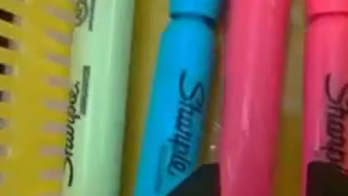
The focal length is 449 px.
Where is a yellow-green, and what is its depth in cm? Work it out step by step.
Pixel: (95, 90)
Edges: (70, 98), (126, 102)
Size in the image = sqrt((126 - 70)**2 + (102 - 98)**2) = 56 px
True size ~ 1.7 cm
Depth = focal length * true size / size in the image = 449 * 1.7 / 56 = 13.6 cm
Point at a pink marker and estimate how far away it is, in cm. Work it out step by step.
Pixel: (254, 63)
Edges: (219, 139), (277, 144)
Size in the image = sqrt((277 - 219)**2 + (144 - 139)**2) = 58 px
True size ~ 1.5 cm
Depth = focal length * true size / size in the image = 449 * 1.5 / 58 = 11.6 cm
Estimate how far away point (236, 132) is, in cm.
11.7
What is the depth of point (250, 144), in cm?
11.6
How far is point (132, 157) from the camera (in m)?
0.14
